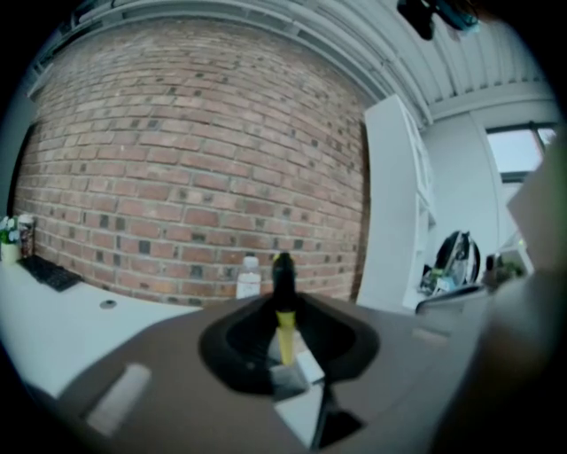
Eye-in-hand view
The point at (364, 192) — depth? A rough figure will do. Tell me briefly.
About 0.72 meters.
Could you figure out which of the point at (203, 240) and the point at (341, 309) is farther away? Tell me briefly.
The point at (203, 240) is deeper.
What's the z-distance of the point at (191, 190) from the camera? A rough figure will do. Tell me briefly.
Estimated at 0.35 meters.
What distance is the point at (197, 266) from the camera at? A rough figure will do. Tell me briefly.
Somewhere near 0.37 meters.
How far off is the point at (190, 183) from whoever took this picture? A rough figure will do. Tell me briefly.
Depth: 0.35 meters.
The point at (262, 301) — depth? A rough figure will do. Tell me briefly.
0.08 meters, roughly.
